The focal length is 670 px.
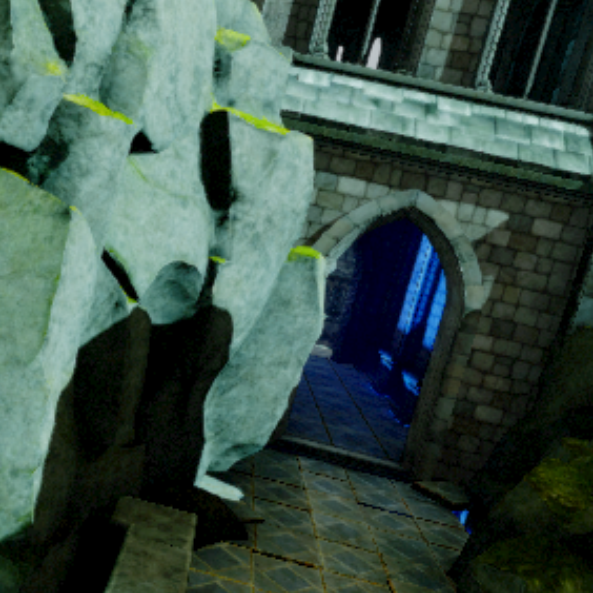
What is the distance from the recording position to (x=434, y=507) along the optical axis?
503 inches

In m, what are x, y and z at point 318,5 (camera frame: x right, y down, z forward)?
(0.31, -5.57, 13.41)

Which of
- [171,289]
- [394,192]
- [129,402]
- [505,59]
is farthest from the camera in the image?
[505,59]

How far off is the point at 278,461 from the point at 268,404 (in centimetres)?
268

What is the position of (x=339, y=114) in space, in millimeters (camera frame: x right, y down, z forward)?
(684, -3345, 12946)

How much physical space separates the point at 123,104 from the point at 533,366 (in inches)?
386

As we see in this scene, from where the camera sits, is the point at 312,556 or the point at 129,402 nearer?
the point at 129,402

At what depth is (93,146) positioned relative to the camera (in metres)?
6.63

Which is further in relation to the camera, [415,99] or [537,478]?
[415,99]

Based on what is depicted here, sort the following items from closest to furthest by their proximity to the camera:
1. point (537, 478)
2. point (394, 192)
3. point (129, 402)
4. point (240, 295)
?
point (129, 402) < point (240, 295) < point (537, 478) < point (394, 192)

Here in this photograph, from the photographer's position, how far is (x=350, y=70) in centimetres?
1352

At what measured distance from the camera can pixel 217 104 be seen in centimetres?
905

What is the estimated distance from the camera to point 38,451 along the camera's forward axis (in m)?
5.90

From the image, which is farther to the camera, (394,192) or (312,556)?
(394,192)

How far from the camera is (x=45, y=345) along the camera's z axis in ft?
19.7

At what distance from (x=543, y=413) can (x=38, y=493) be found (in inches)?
376

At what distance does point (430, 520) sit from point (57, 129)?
9069mm

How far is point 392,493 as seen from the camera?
12.9 metres

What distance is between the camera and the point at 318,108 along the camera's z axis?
1294 cm

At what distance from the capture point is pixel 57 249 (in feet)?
20.6

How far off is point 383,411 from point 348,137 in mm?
8543

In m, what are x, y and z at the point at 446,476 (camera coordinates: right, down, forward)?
(2.83, 3.57, 14.00)

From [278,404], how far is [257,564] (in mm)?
2710
